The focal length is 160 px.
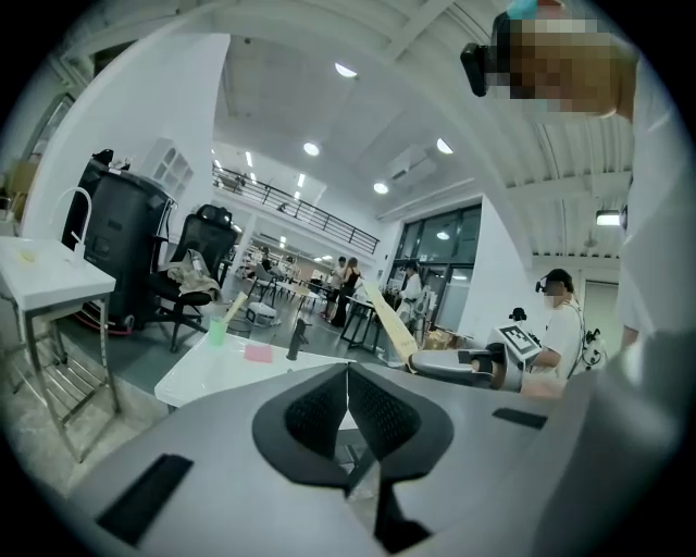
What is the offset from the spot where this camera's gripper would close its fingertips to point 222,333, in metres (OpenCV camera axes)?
(-0.469, 0.142, 0.395)

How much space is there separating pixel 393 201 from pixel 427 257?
3052 millimetres

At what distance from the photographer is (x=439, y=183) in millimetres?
4655

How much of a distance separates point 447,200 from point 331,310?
5026 mm

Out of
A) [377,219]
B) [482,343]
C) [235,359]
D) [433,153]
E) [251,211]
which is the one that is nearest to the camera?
[235,359]

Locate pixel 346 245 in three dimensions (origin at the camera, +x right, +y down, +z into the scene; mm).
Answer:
(-64, -1475, 6814)

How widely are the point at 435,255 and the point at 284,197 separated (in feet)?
20.411

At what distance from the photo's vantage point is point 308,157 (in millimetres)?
5430

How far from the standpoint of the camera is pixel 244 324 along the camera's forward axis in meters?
1.288

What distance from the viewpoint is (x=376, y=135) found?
4109 millimetres

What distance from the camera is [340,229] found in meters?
6.962

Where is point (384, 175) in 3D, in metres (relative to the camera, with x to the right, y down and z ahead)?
(1.392, -4.000, 5.592)

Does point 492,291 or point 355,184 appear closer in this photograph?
point 492,291

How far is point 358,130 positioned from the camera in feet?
13.382

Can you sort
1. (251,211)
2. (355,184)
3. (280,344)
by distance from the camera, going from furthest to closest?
1. (355,184)
2. (251,211)
3. (280,344)

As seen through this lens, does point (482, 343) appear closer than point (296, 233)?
Yes

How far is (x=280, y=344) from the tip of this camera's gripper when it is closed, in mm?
2000

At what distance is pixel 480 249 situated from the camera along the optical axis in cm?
341.1

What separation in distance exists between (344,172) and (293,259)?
4.117 m

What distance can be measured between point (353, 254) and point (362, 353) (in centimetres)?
506.5

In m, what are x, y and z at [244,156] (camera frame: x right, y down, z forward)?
(-4.227, -5.080, 5.114)

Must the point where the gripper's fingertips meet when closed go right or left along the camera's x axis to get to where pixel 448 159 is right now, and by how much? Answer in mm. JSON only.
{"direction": "right", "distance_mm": 2993}

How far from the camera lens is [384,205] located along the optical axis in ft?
23.050

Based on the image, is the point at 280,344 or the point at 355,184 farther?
the point at 355,184

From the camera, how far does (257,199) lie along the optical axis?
5.708 metres

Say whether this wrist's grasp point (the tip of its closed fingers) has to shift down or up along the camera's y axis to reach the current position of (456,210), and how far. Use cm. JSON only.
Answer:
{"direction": "up", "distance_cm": 242.3}

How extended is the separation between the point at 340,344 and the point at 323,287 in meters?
1.666
